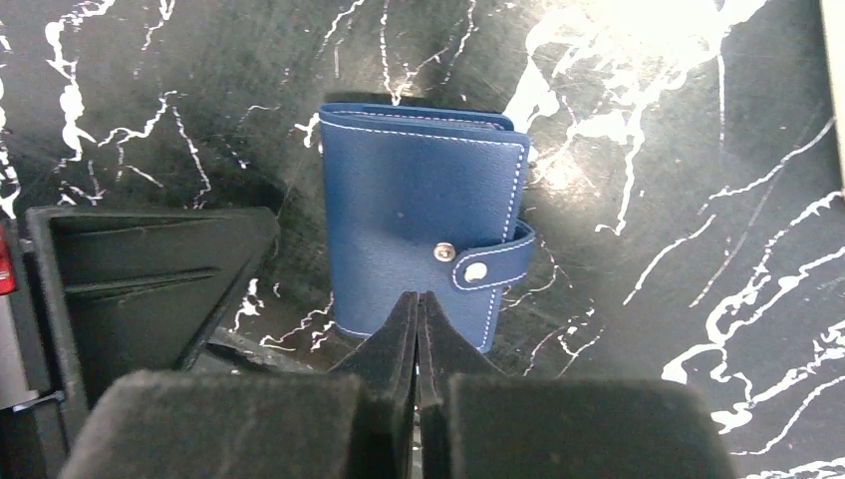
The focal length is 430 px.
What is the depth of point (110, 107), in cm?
17.7
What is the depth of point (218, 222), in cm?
16.2
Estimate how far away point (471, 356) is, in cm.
8.8
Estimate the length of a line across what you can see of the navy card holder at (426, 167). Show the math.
Physical span: about 8.3 cm
Opposite edges: (328, 227), (530, 227)
Span in the image = 530 - 328 = 202 px
